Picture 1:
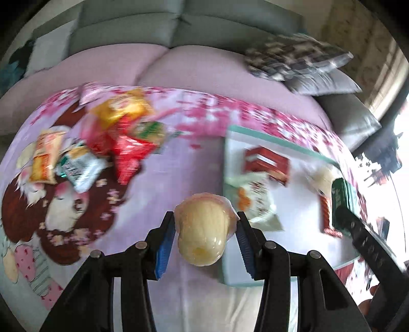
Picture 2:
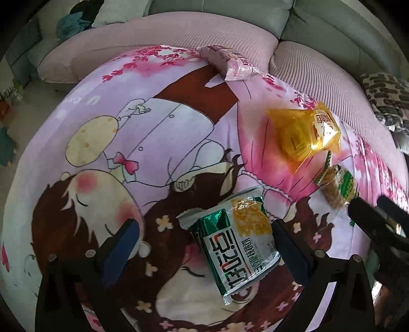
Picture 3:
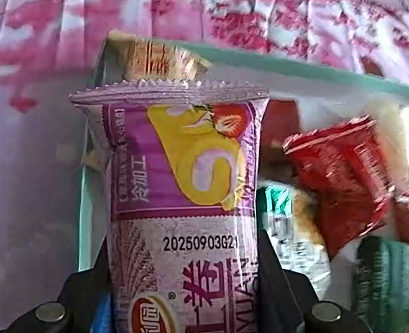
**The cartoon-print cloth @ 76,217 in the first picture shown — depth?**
The cartoon-print cloth @ 76,217 in the first picture shown sits about 15.2 cm away.

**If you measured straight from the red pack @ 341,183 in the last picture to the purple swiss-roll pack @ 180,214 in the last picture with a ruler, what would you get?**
12.6 cm

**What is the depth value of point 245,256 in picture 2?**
8.9 cm, roughly.

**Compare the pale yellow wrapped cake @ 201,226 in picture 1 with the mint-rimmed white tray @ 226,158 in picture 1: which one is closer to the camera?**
Looks like the pale yellow wrapped cake.

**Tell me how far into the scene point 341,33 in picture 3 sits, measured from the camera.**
Around 36.1 cm.

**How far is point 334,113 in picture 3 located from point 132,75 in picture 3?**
About 17.1 cm.

